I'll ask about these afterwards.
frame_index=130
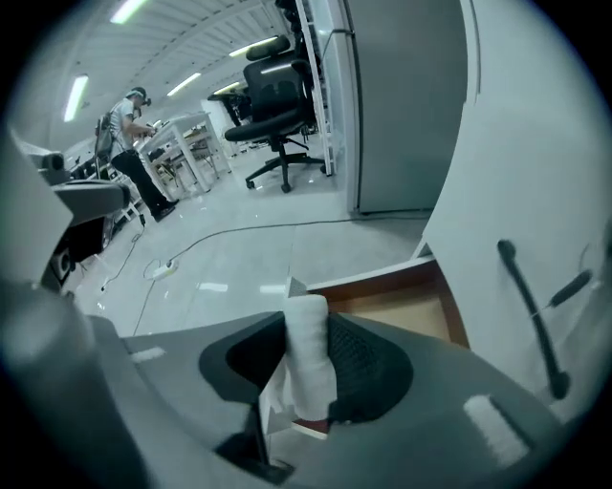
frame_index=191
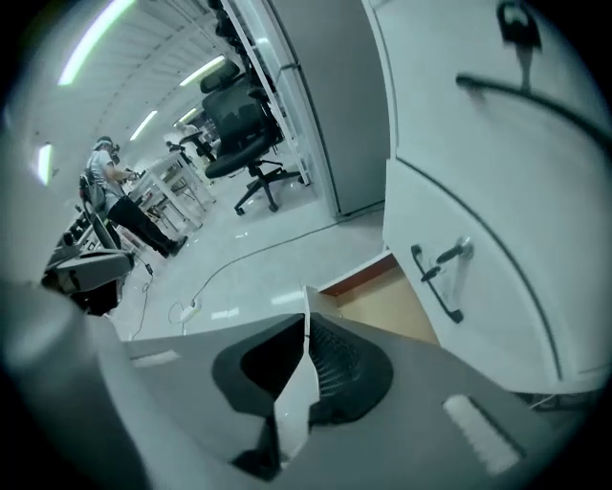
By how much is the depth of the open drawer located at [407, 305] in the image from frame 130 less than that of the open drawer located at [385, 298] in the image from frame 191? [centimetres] 12.8 cm
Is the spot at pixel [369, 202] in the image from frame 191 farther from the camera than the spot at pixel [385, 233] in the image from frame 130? yep
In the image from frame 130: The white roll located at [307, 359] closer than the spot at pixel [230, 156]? yep
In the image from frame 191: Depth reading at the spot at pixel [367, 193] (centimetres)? 66.7 cm
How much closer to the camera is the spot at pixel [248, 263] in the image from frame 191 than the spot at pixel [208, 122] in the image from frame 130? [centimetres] 37.8 cm
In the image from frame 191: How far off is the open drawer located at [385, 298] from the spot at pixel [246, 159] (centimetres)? 97.1 cm
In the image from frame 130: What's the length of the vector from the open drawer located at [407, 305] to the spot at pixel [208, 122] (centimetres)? 225.1 cm
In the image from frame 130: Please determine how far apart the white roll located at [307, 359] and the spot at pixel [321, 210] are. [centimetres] 69.2 cm
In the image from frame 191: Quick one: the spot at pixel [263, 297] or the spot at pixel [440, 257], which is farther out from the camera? the spot at pixel [263, 297]
